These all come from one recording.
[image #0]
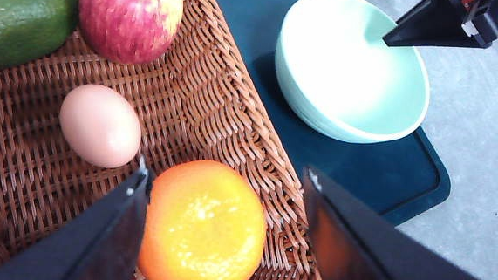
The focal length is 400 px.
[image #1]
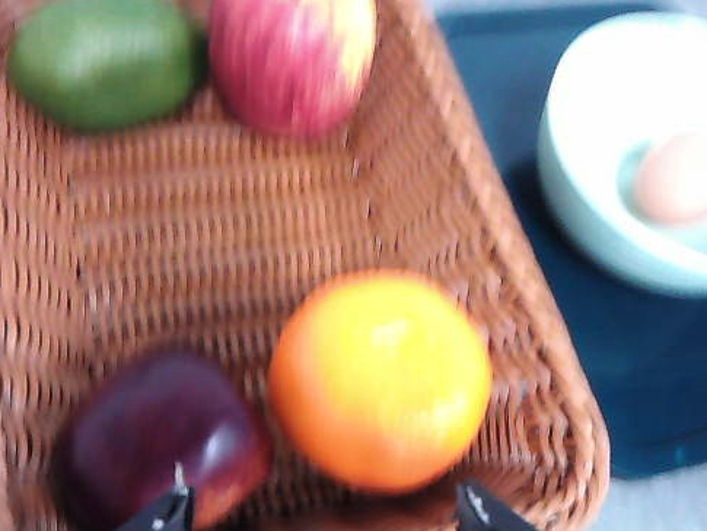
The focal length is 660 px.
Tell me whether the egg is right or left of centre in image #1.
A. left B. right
B.
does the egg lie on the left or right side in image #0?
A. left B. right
A.
